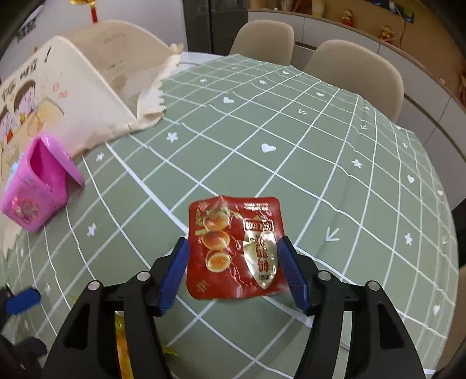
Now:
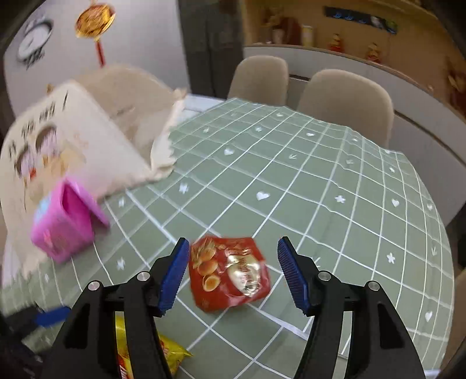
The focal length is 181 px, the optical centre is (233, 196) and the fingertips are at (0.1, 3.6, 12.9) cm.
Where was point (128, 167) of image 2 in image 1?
[110, 118]
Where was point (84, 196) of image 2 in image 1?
[57, 153]
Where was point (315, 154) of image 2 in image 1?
[327, 113]
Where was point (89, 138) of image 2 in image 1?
[69, 88]
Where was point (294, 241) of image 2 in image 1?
[308, 206]
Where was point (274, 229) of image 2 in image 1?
[283, 188]
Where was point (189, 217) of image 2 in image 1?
[177, 168]
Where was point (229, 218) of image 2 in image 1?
[226, 170]
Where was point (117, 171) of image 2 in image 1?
[98, 122]
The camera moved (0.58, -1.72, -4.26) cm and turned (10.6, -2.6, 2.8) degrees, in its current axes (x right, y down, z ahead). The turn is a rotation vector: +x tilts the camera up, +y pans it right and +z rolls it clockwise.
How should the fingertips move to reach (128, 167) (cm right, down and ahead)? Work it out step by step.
Match in image 1: (110, 118)
Lens distortion: too large to triangulate
Depth ≈ 23.9 cm
Right of the camera ≈ -16.1 cm
Down from the camera ≈ -4.4 cm
Offset = (right, down, depth) − fingertips = (-16.1, -4.4, 23.9) − (0.1, 3.6, 12.9) = (-16.2, -8.0, 11.0) cm
Would closing now pinch that exact spot? no
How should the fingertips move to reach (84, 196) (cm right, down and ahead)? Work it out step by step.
Match in image 1: (57, 153)
Lens distortion: too large to triangulate
Depth ≈ 15.6 cm
Right of the camera ≈ -17.3 cm
Down from the camera ≈ 0.0 cm
Offset = (right, down, depth) − fingertips = (-17.3, 0.0, 15.6) − (0.1, 3.6, 12.9) = (-17.4, -3.6, 2.7) cm
Would closing now pinch that exact spot? no
